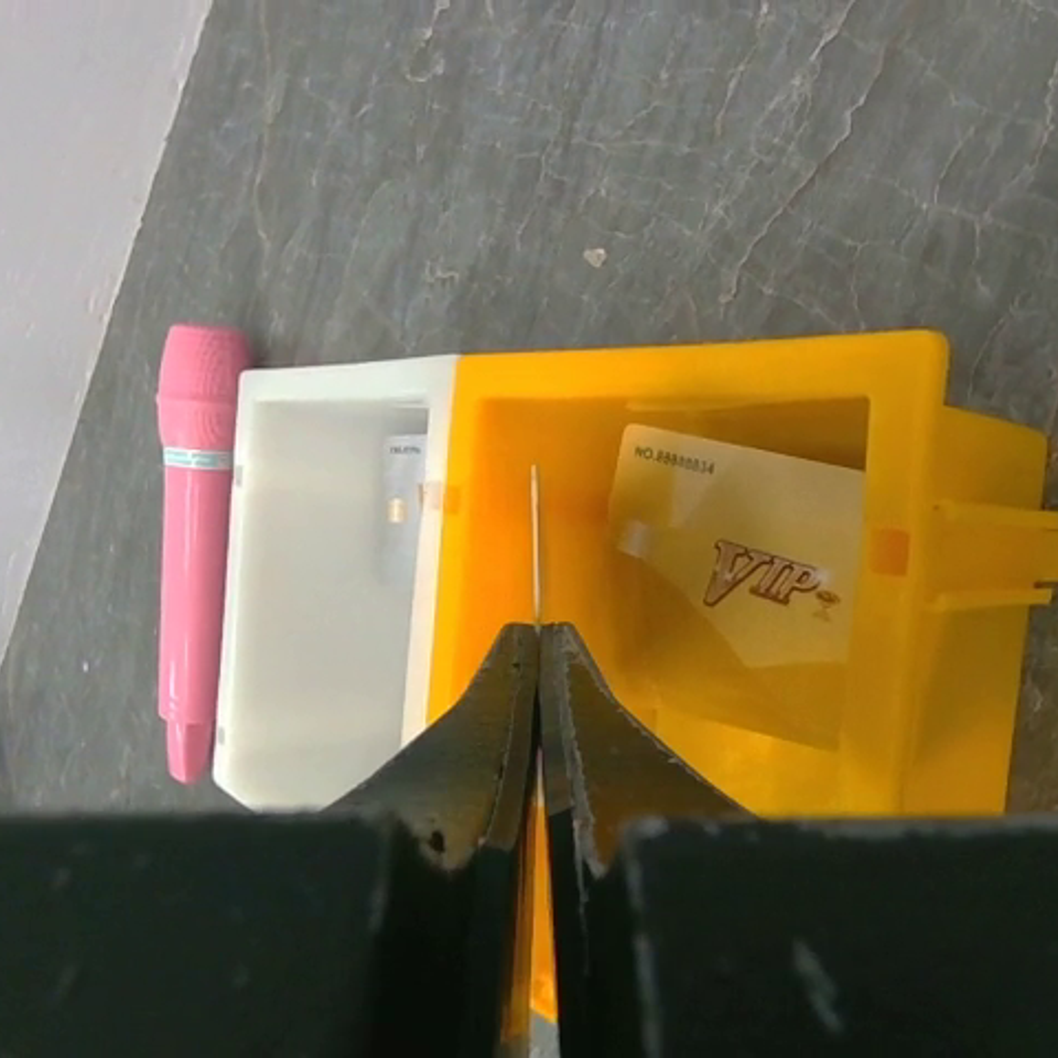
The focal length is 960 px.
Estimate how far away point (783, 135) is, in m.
0.257
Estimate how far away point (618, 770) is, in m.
0.087
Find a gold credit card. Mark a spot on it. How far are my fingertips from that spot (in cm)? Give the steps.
Where the fingertips would meet: pixel (541, 642), depth ≈ 14.9 cm
Gold credit card: pixel (737, 519), depth ≈ 21.2 cm
Ahead = object depth - fingertip depth = 21.2 - 14.9 = 6.3 cm
Right of the fingertips ≈ 4.3 cm
Down from the fingertips ≈ -2.0 cm
Distance = √(ahead² + right² + down²) = √(6.3² + 4.3² + (-2.0)²) = 7.9 cm
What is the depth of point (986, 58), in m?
0.217
